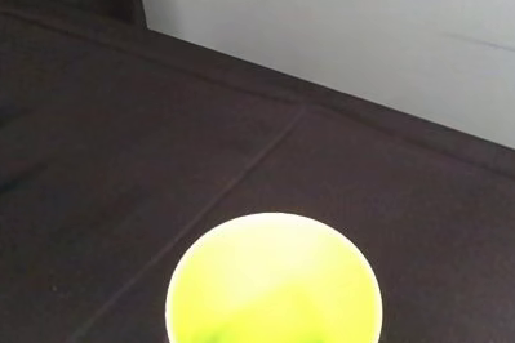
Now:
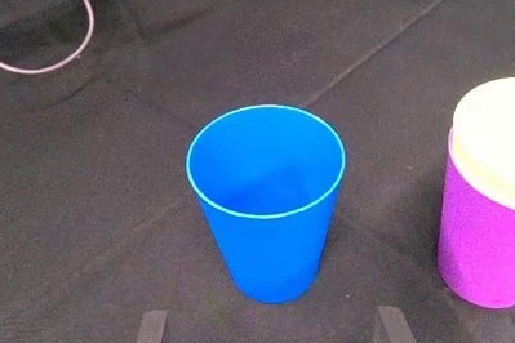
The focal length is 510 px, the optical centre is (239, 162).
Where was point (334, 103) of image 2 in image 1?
[152, 286]
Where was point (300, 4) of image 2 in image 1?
[131, 158]
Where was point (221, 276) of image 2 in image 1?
out of view
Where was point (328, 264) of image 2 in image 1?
out of view
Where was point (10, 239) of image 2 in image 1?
out of view
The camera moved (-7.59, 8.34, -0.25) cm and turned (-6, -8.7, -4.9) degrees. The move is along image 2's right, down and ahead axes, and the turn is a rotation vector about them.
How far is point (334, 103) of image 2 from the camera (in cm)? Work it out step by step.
In image 1: (152, 286)
Lens distortion: small
With the camera's turn undone = (152, 286) rotated by (6, 8.7, 4.9) degrees = (223, 225)
Disparity in y = 225 - 103 = 122 px
Pixels from centre = 225 - 162 = 63 px
Depth = (focal length * move down - pixels from centre * move ahead) / disparity = (510 * 8.34 - 63 * (-0.25)) / 122 = (4253.4 - (-15.75)) / 122 = 4269.15 / 122 = 35.0 cm
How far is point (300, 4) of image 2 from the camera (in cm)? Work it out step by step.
In image 1: (131, 158)
Lens distortion: small
With the camera's turn undone = (131, 158) rotated by (6, 8.7, 4.9) degrees = (212, 99)
Disparity in y = 99 - 4 = 95 px
Pixels from centre = 99 - 162 = -63 px
Depth = (focal length * move down - pixels from centre * move ahead) / disparity = (510 * 8.34 - (-63) * (-0.25)) / 95 = (4253.4 - 15.75) / 95 = 4237.65 / 95 = 44.6 cm
